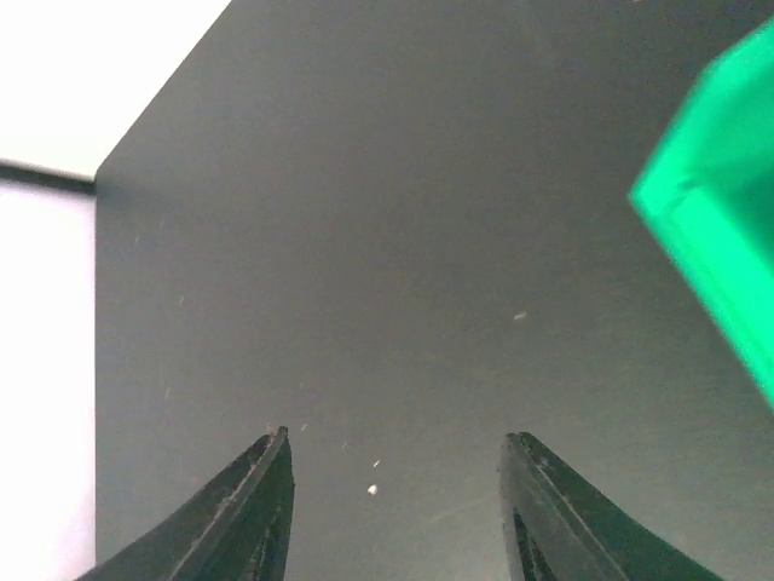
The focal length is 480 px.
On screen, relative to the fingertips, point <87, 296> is higher.
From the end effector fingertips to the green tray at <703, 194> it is 0.135 m.
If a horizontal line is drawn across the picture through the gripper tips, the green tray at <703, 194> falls above it.
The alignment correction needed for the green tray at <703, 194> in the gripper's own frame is 0.101 m right and 0.033 m up.
